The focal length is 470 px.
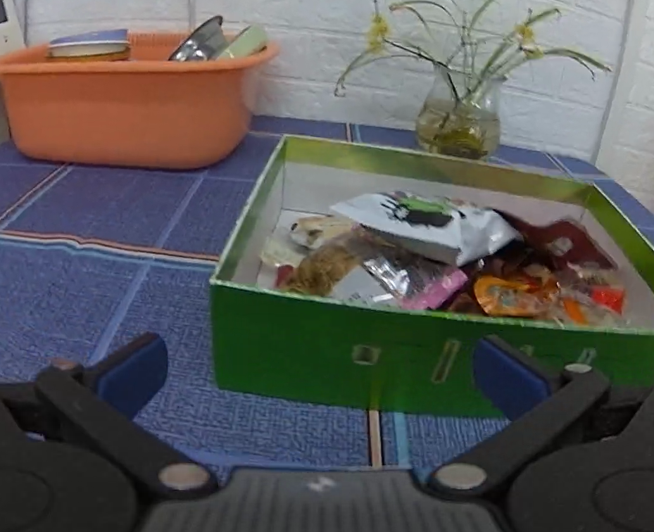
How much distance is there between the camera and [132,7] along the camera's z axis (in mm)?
568

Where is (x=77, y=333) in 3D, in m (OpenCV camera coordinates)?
(-0.148, 0.043, 0.253)

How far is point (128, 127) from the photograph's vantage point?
0.413 metres

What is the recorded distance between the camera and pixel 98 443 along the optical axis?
0.069 m

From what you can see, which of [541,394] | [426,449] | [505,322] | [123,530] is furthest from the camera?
[426,449]

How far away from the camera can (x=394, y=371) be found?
217 mm

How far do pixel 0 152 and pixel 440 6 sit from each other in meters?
0.584

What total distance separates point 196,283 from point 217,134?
199 millimetres

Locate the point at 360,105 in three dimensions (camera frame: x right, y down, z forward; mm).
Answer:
(49, -230, 652)

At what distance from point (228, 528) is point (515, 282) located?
26.3 cm

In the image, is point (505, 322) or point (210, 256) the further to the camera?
point (210, 256)

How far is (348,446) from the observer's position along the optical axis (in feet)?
0.709

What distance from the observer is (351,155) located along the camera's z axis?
1.215 ft

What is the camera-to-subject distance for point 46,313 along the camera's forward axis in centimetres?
26.0

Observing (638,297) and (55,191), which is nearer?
(638,297)

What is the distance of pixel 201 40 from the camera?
41.2cm

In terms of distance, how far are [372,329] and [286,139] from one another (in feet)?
0.704

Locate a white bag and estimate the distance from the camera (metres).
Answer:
(428, 224), 0.235 metres
